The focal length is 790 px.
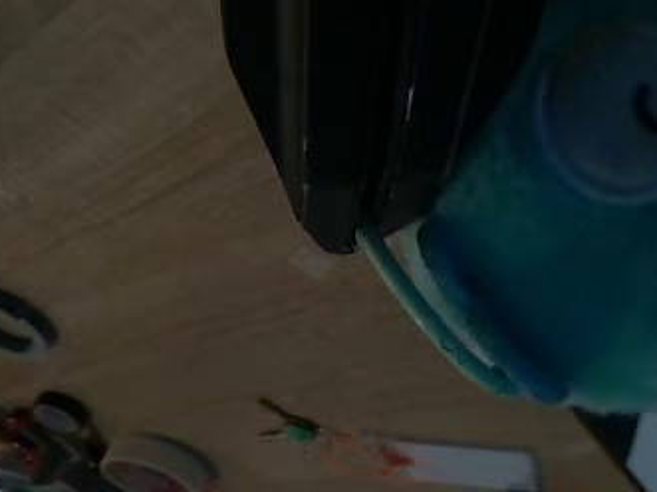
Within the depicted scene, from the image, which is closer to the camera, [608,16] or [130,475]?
[608,16]

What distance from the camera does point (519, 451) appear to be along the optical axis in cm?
47.9

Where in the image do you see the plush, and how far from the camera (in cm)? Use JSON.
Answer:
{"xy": [644, 139], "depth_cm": 10.5}

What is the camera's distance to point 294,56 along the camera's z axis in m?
0.07

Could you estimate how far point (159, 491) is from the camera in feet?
2.14

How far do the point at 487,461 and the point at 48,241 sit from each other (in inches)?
11.70

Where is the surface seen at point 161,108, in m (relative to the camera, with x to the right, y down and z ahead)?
(-0.066, -0.054, 0.319)

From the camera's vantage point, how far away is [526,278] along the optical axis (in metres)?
0.11

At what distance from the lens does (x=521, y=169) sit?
103 mm

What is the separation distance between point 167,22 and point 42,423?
1.422ft

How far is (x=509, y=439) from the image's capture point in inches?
18.54

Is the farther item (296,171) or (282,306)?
(282,306)

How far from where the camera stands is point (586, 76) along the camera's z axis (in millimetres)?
105

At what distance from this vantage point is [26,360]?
1.716ft

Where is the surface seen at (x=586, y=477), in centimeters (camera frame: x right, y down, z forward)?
(15.9, 14.3, 48.2)

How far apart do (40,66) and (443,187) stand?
0.855ft

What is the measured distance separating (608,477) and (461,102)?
0.45 m

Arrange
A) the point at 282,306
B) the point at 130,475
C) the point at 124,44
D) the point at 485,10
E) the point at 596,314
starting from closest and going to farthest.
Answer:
the point at 485,10 < the point at 596,314 < the point at 124,44 < the point at 282,306 < the point at 130,475
